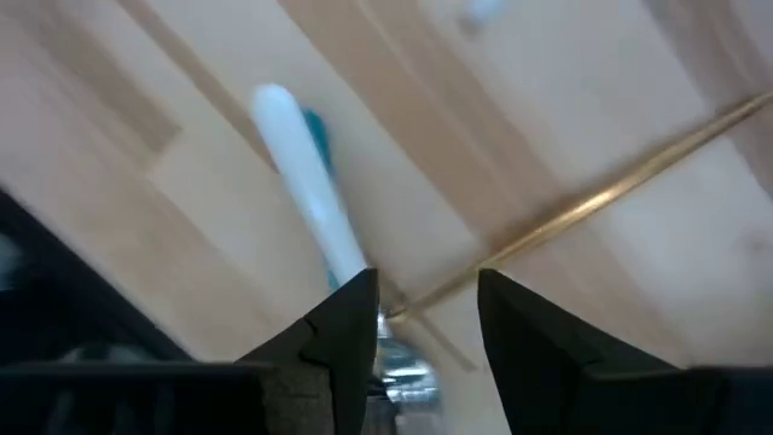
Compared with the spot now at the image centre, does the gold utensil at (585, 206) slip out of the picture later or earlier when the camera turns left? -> earlier
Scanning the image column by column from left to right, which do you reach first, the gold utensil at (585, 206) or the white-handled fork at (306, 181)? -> the white-handled fork
